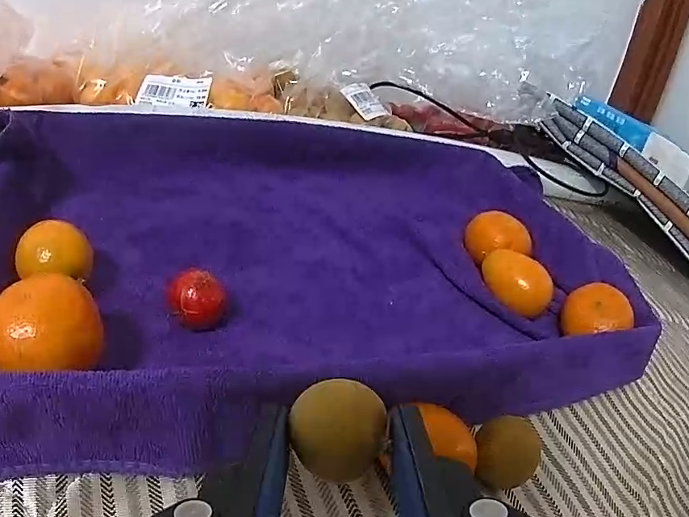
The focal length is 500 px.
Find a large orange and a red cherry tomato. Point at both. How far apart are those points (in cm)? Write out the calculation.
Large orange: at (43, 323), depth: about 13.4 cm
Red cherry tomato: at (194, 294), depth: about 18.8 cm
Difference across the image: about 3.6 cm
Depth difference = 18.8 - 13.4 = 5.4 cm
Distance = sqrt(difference across the image^2 + depth difference^2) = sqrt(3.6^2 + 5.4^2) = 6.5 cm
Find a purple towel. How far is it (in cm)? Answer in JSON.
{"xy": [329, 236], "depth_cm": 27.3}
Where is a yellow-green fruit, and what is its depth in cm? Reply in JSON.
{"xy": [338, 418], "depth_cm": 11.6}
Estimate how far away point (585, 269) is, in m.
0.274
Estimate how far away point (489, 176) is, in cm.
35.0
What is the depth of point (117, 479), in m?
0.142
